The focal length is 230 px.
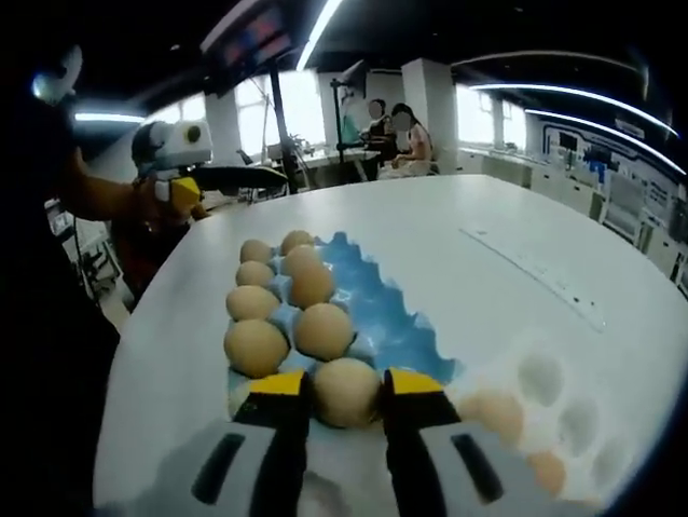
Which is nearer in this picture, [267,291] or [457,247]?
[267,291]

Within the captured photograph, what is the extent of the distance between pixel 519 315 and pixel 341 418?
198 mm

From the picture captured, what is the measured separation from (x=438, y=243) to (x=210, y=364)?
323 millimetres

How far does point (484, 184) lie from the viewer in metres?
0.664

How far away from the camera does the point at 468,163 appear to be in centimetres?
256.8

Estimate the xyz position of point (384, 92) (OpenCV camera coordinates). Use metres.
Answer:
(0.817, -3.448, 3.712)

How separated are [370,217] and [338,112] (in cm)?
157.8

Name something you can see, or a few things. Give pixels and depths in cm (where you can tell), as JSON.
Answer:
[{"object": "white tray", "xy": [544, 404]}, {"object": "white table", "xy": [452, 231], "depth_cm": 34.6}]

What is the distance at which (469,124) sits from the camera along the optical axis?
4069 millimetres

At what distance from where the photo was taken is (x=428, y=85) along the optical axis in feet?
9.531

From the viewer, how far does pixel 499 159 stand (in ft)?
7.215

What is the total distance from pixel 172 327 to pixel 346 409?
239 millimetres

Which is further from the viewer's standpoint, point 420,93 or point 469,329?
point 420,93

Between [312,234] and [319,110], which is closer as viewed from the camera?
[312,234]

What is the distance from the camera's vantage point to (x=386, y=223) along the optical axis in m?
0.391

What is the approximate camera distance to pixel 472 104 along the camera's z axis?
3.868 metres

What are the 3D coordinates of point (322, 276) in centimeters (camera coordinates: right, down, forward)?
(-1.6, 1.4, 17.6)

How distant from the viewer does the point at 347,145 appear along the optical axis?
167.6 centimetres
